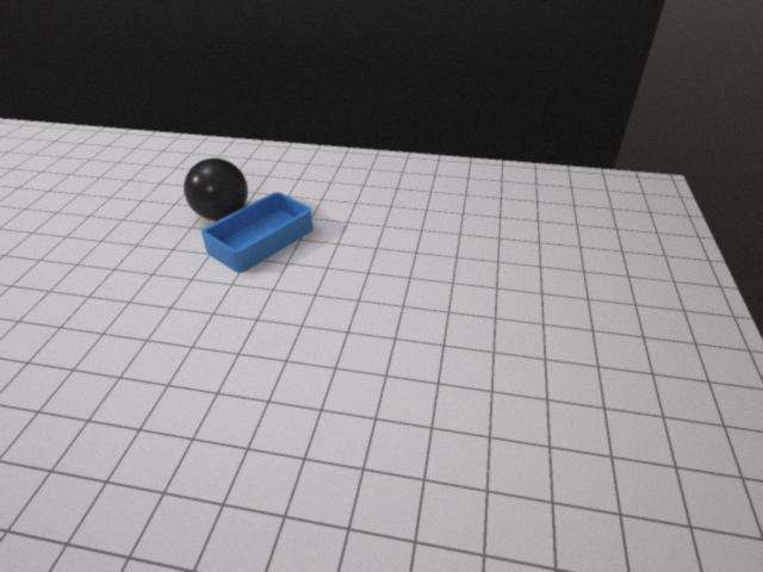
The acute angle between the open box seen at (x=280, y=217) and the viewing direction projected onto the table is 40 deg.
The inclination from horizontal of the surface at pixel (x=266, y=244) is 89 deg.
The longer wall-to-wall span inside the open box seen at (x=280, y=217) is 0.081 metres.
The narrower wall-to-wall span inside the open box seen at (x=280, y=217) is 0.043 metres.
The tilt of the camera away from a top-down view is 50 deg.
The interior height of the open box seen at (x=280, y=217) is 0.017 metres.
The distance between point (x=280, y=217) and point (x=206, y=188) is 0.071 metres.
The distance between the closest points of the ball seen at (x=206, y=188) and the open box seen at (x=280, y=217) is 0.006 metres.
